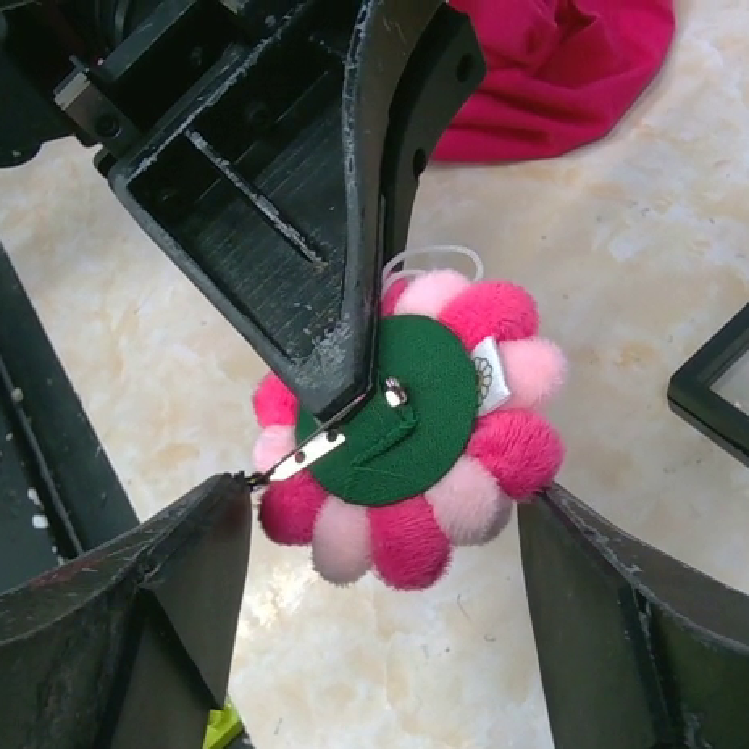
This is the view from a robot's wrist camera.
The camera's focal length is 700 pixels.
- end effector advance needed to reach the garment near x=575, y=52 (mm): 266
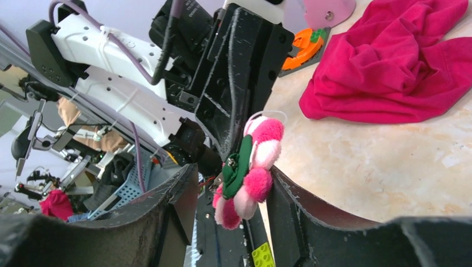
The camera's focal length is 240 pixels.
- end effector advance needed to reach the garment near x=392, y=76 (mm): 173
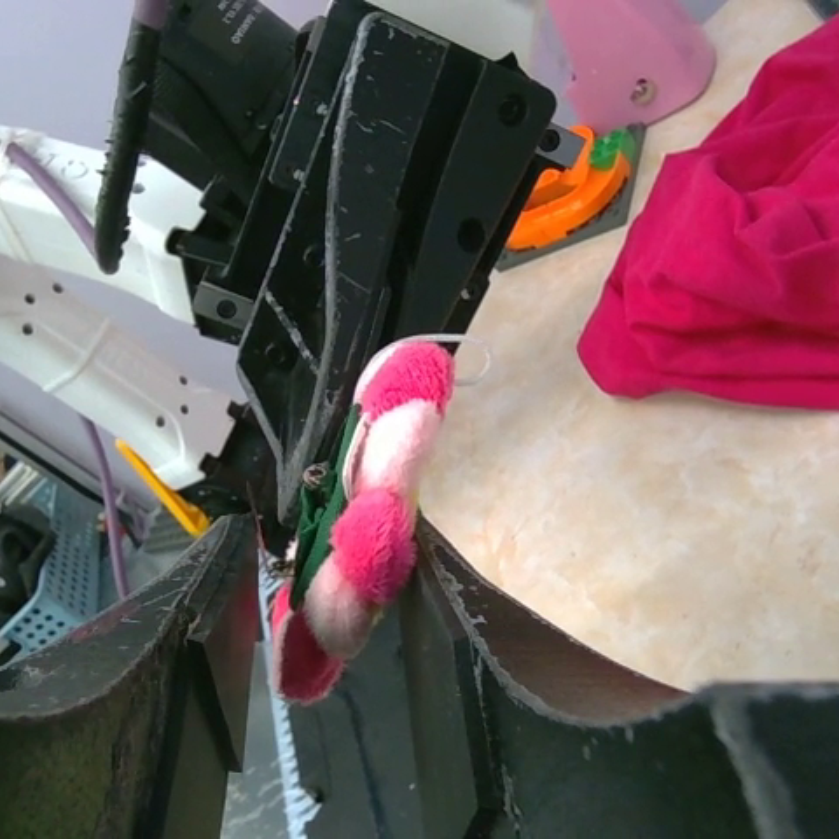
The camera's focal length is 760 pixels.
- end effector advance needed to reach the garment near x=829, y=284 (mm): 206
